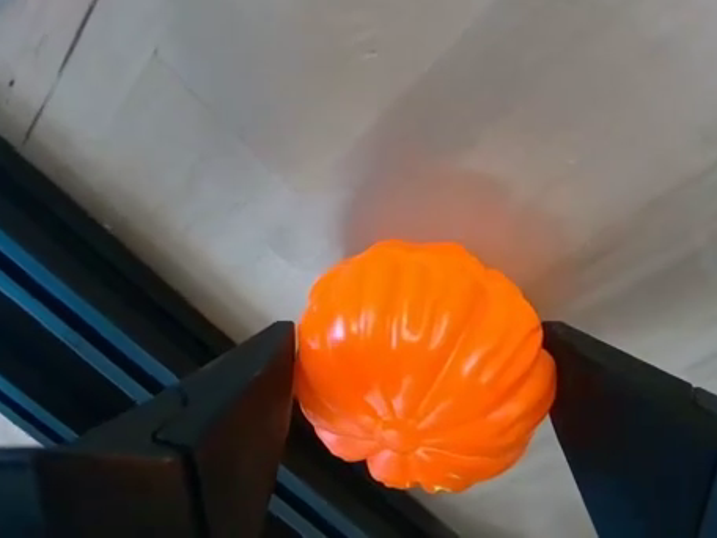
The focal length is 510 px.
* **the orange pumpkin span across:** 45mm.
